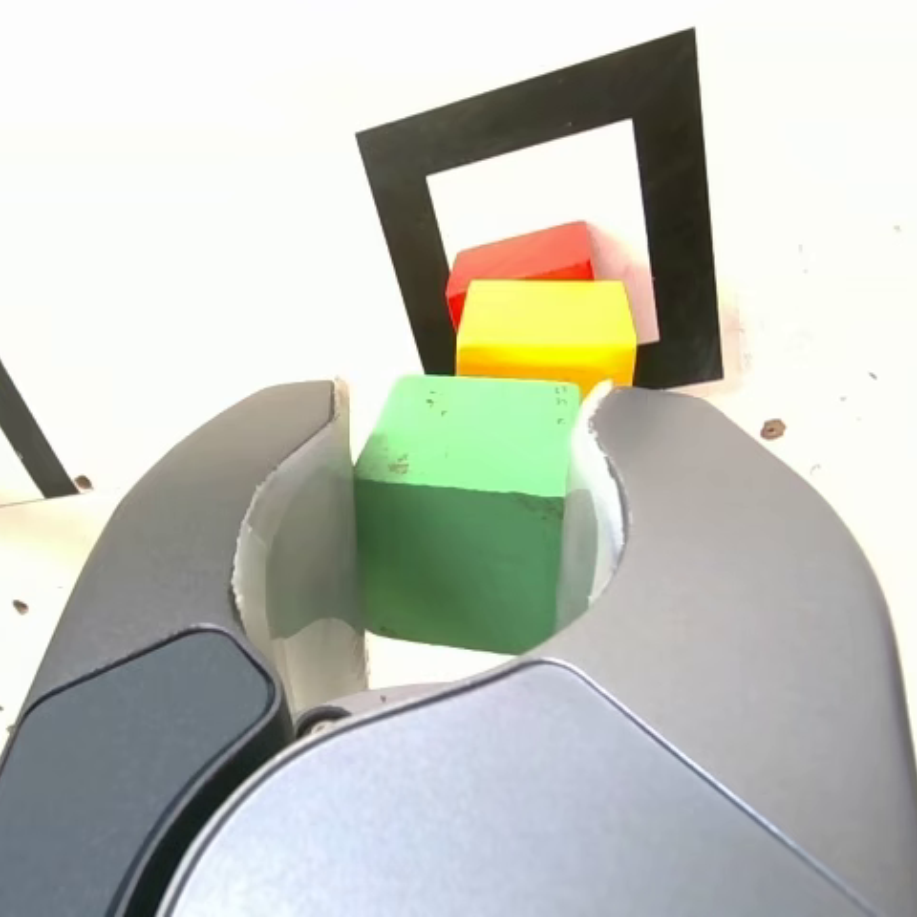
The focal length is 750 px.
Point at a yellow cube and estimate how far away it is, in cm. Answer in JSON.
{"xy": [524, 329], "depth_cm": 17.6}
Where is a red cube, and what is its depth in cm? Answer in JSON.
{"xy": [554, 253], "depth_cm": 21.5}
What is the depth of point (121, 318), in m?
0.28
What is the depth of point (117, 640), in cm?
7.4
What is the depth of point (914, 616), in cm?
27.9
